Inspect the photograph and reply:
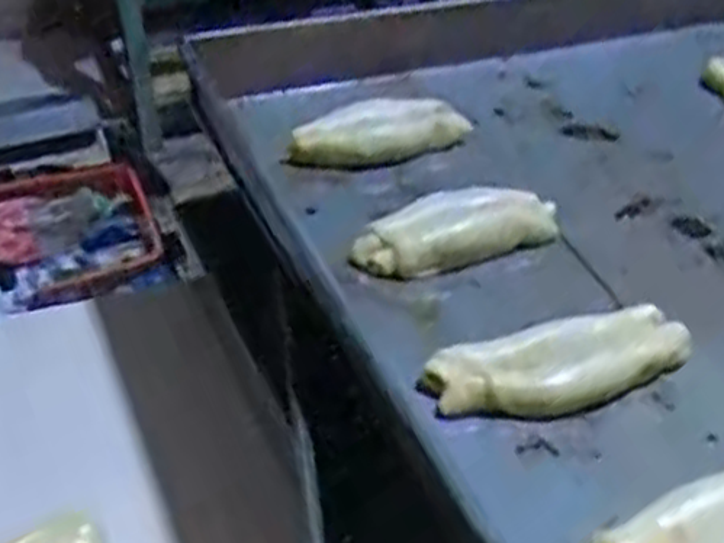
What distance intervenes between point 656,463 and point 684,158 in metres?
0.24

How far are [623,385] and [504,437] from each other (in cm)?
6.2

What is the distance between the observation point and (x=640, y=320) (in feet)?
1.48

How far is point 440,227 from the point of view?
1.617ft

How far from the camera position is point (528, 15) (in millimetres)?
683

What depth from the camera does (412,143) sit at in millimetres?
574

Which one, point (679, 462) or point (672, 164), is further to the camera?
point (672, 164)

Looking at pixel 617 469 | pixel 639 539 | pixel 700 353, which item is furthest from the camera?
pixel 700 353

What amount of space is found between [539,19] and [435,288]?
282 millimetres

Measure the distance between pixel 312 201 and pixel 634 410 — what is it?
207 millimetres

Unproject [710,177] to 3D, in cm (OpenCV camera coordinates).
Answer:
(19.8, -5.3, 57.5)

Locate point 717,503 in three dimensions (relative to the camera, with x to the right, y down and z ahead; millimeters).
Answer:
(131, 85, 371)

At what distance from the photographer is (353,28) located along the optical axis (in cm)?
60.8

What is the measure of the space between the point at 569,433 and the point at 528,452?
2.2cm

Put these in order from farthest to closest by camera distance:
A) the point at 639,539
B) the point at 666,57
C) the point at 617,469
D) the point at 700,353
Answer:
1. the point at 666,57
2. the point at 700,353
3. the point at 617,469
4. the point at 639,539

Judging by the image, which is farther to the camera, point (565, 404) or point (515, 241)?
point (515, 241)

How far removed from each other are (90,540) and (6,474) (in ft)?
0.17

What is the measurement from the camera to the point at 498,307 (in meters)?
0.49

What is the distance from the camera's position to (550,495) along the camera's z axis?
0.39 metres

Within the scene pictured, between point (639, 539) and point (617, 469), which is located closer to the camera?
point (639, 539)

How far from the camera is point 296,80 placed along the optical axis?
2.018ft

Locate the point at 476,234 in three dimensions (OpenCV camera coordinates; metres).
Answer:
(0.056, -0.018, 0.500)

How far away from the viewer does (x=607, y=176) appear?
0.57m
